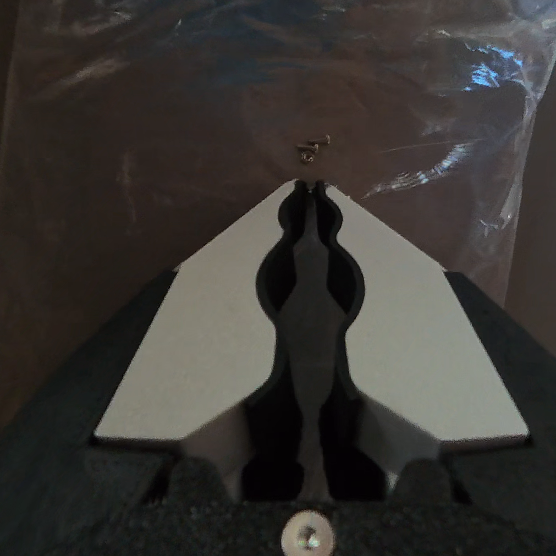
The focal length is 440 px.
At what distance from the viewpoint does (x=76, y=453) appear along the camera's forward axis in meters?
0.068

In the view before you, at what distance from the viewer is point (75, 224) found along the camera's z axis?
6.01 inches

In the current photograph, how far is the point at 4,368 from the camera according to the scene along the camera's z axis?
159mm

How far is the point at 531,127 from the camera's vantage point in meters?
0.146

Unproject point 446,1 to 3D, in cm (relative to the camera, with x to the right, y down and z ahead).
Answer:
(5.9, -9.6, 13.7)

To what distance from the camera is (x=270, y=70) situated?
0.475 ft

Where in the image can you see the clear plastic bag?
[303,49]

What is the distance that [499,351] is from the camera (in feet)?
0.247

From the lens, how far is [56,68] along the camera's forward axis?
145mm

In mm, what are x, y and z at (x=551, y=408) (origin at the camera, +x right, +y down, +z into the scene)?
(43, 19, 66)

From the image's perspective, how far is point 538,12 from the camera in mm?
137
